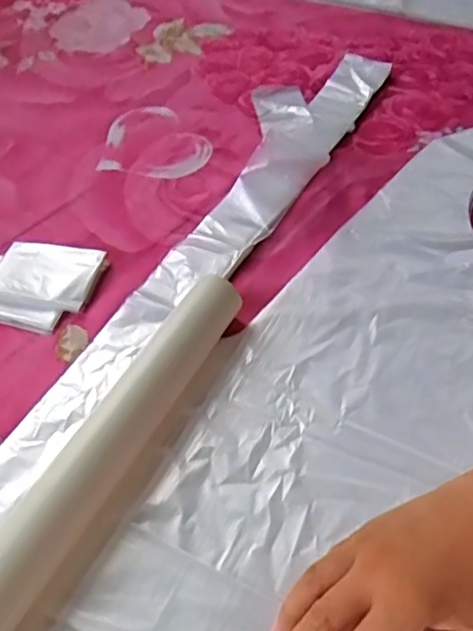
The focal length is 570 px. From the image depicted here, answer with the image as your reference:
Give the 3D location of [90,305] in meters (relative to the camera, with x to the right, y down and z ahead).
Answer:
(-0.116, -0.007, 0.470)

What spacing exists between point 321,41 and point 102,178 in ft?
1.091

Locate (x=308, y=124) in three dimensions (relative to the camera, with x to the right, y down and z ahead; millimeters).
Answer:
(75, -195, 583)

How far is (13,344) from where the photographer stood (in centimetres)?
45.3

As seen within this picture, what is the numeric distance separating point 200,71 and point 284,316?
0.376m

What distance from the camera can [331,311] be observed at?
0.444 m

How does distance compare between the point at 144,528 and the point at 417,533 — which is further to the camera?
the point at 144,528

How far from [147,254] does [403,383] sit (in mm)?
242

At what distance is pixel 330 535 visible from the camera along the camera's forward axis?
0.340 metres

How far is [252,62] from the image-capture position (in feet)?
2.243

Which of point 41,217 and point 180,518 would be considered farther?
point 41,217

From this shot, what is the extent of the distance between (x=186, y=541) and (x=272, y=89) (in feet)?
1.600

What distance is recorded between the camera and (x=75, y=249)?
49.5 cm

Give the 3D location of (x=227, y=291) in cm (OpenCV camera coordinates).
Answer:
(-0.6, -1.8, 42.7)

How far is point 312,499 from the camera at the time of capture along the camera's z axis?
1.162ft

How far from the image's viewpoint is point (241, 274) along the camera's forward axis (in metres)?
0.483

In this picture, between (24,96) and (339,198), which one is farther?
(24,96)

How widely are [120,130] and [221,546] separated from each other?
44.3 centimetres

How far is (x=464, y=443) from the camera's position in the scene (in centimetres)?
36.6

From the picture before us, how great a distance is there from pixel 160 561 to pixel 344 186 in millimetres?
368

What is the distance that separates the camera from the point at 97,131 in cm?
61.4

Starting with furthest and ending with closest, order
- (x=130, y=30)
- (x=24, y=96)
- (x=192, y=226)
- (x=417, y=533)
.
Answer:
(x=130, y=30)
(x=24, y=96)
(x=192, y=226)
(x=417, y=533)

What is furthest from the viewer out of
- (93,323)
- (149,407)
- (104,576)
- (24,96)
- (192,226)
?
(24,96)
